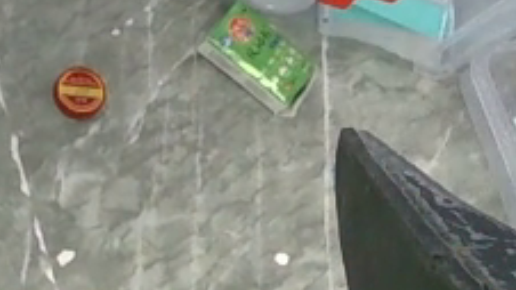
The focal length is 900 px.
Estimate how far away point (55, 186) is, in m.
0.429
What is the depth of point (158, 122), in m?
0.462
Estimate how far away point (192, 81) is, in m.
0.480
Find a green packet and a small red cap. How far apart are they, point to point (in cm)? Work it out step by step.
Green packet: pixel (256, 55), depth ≈ 47.6 cm
Small red cap: pixel (78, 90), depth ≈ 44.7 cm
Offset across the image ≈ 9.2 cm
Depth offset = 47.6 - 44.7 = 2.9 cm
Total distance = √(offset across the image² + depth offset²) = √(9.2² + 2.9²) = 9.6 cm
